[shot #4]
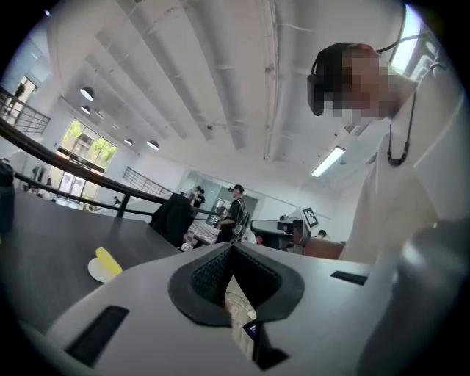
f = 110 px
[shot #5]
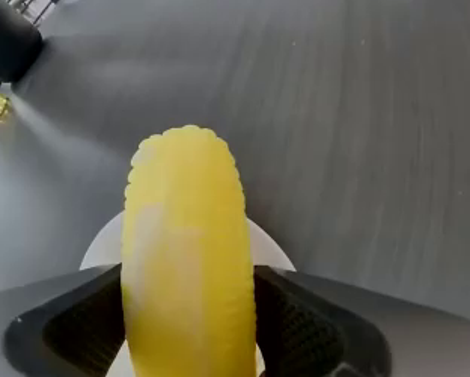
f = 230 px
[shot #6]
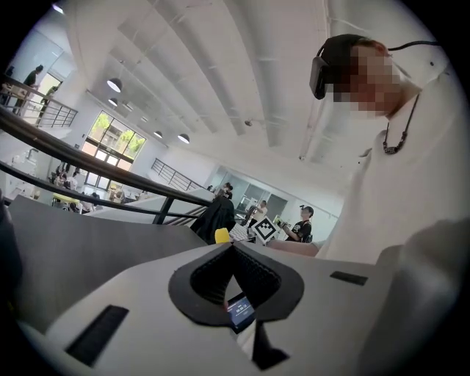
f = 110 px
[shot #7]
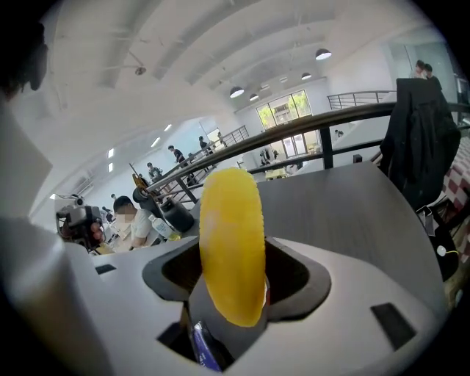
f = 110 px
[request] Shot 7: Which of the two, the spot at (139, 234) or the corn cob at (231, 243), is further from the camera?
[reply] spot at (139, 234)
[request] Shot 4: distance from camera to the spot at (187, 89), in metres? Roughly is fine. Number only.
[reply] 2.2
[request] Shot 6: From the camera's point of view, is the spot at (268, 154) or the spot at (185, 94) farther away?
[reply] spot at (268, 154)
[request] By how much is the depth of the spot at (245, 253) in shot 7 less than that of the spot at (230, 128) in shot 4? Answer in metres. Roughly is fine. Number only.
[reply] 3.1
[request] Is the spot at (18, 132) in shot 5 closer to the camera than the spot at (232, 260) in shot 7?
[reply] No.
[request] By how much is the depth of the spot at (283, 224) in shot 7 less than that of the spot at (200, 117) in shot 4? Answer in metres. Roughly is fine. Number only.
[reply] 2.7
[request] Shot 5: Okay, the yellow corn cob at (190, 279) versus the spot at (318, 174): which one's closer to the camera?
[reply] yellow corn cob at (190, 279)
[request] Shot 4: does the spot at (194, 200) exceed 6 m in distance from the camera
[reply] No.
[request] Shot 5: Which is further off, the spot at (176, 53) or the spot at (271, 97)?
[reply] spot at (176, 53)
